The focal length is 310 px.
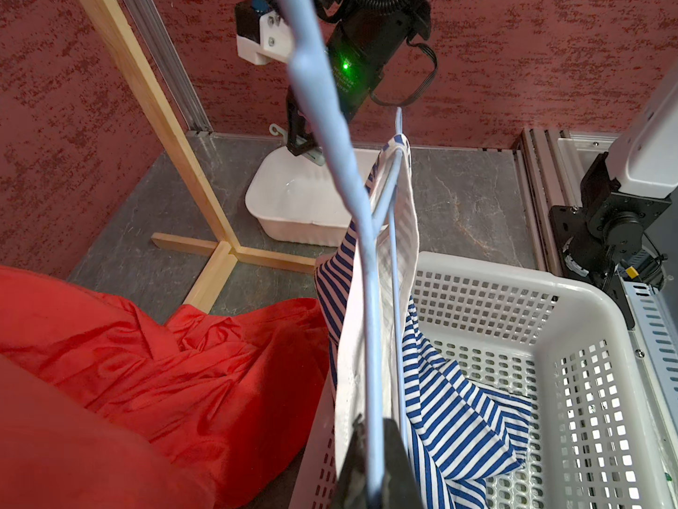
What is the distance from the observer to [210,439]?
344mm

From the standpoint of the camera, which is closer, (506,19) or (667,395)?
(667,395)

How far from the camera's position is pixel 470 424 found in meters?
0.29

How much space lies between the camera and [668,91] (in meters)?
0.25

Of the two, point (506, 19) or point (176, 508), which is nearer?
point (176, 508)

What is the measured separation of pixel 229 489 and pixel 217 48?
0.69 metres

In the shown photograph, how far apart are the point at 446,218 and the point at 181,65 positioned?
2.024ft

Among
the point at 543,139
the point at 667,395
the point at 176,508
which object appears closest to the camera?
the point at 176,508

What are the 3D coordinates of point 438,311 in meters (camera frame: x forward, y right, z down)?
(0.379, 0.126, 0.066)

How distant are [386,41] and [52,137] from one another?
1.661 feet

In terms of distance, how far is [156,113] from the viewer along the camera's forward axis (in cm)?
33.3

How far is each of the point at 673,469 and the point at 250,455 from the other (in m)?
0.43

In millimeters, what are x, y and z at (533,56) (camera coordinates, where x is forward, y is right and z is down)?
(522, 345, -327)

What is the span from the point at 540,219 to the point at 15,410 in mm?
602

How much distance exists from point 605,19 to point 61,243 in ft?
2.99

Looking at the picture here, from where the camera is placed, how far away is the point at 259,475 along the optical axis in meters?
0.32

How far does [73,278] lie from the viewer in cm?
53.0

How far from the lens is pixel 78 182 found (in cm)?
54.7

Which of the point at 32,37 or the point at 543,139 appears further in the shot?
the point at 543,139

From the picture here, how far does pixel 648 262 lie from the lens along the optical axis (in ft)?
1.34

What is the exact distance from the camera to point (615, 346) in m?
0.26

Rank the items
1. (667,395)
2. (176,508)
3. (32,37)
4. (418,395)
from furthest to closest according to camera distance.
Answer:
(32,37)
(667,395)
(418,395)
(176,508)

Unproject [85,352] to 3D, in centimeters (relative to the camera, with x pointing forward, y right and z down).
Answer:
(35.3, -25.6, 9.4)
